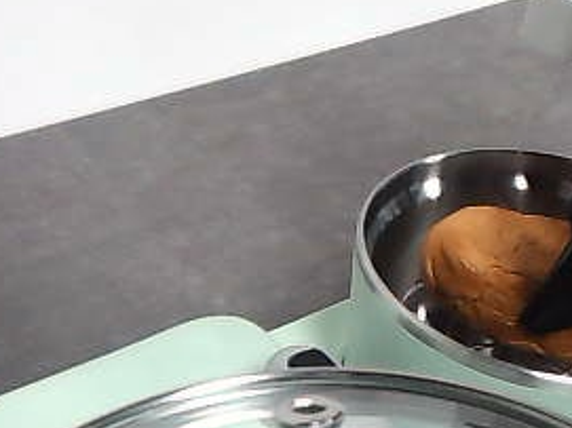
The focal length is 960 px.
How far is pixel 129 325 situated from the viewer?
1.813ft

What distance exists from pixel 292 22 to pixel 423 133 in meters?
0.152

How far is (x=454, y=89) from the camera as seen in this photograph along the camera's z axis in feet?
2.633

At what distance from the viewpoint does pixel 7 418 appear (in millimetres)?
383

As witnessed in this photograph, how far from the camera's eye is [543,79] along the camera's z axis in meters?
0.825

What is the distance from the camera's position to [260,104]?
0.766 m

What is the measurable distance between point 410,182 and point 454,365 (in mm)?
116

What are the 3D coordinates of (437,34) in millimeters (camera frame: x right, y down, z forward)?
(136, -159, 880)

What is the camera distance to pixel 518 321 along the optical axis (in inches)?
16.01

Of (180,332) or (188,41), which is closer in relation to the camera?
(180,332)

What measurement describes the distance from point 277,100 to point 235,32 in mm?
64

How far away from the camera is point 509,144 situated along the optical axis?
2.421 feet

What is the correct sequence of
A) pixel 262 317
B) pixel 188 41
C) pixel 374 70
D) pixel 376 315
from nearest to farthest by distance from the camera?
pixel 376 315, pixel 262 317, pixel 188 41, pixel 374 70

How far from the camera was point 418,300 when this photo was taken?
43.6cm

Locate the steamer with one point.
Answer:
(393,275)

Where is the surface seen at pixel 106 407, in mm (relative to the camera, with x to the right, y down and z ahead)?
(-74, 80, 391)

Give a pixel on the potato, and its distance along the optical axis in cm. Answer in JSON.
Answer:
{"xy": [490, 264], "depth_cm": 41.1}

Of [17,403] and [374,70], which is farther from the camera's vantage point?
[374,70]

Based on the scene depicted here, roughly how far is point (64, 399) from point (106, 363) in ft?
0.088
